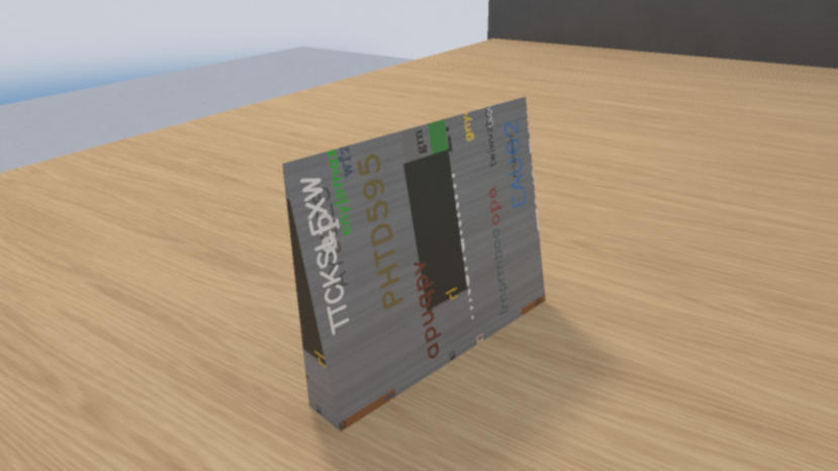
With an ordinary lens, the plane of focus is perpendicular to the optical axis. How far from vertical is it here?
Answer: 26°
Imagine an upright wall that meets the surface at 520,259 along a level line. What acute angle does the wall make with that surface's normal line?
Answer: 79°
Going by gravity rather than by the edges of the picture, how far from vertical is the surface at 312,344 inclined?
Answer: 0°
